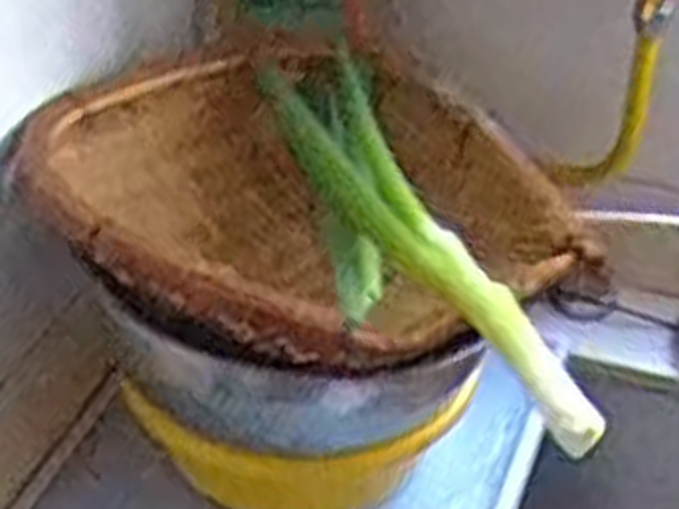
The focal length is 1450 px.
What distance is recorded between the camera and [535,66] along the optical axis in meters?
0.96

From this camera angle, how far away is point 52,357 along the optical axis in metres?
0.81

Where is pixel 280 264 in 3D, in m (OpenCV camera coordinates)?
(-0.033, 0.006, 0.823)

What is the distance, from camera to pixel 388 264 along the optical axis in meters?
0.79

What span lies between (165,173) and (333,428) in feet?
0.63

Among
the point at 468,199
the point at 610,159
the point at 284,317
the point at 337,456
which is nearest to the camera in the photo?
the point at 284,317

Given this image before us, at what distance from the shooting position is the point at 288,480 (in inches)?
31.34

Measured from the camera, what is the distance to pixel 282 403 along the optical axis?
759mm

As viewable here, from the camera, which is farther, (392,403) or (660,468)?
(660,468)

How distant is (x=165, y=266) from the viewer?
2.331 ft

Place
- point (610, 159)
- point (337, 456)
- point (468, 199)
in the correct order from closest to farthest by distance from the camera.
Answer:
point (337, 456) → point (468, 199) → point (610, 159)

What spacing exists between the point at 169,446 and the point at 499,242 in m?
0.22

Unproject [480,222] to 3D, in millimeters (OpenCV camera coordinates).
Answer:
(83, -19, 859)

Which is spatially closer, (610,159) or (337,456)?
(337,456)

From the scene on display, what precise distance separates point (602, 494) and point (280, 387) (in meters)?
0.37

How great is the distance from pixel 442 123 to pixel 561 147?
0.14 meters

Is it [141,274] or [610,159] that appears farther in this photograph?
[610,159]

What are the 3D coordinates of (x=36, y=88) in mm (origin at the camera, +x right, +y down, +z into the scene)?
(-162, -89, 788)

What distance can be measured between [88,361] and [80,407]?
26 mm

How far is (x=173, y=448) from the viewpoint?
811 millimetres

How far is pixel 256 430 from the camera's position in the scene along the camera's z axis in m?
0.77

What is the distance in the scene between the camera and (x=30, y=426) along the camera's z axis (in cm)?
80.2

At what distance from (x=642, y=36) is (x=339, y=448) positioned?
0.33 m
